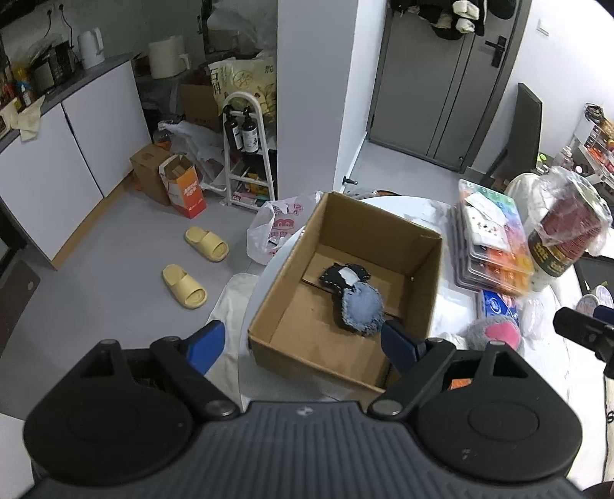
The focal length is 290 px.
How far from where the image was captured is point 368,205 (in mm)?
330

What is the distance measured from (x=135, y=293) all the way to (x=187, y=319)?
29.8cm

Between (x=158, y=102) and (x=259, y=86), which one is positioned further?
(x=158, y=102)

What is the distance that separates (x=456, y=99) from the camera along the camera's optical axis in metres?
1.376

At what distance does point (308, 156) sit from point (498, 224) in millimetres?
808

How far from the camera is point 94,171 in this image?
3.839ft

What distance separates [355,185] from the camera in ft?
5.062

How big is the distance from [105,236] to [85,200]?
23.2 cm

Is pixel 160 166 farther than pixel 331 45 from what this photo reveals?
Yes

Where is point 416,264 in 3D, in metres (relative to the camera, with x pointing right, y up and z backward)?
(0.150, -0.010, -0.360)

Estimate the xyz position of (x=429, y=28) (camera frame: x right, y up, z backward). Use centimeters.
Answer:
(69.8, 126.8, -109.0)

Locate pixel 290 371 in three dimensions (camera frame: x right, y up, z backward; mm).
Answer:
(-13, -109, -255)

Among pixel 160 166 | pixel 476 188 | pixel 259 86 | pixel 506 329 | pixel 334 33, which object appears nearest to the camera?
pixel 506 329

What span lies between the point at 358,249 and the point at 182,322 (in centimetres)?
89.5

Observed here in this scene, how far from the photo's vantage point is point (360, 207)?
0.335 metres

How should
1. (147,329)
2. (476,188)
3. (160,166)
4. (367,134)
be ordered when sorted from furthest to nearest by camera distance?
1. (367,134)
2. (160,166)
3. (147,329)
4. (476,188)

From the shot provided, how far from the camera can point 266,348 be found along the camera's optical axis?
232 mm

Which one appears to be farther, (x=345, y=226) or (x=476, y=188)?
(x=476, y=188)

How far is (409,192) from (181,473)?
171.5cm

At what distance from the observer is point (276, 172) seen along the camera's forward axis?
1.195m

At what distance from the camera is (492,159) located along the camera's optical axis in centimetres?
154.3

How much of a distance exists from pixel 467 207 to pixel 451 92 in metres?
1.468

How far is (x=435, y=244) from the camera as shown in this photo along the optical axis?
0.323 metres
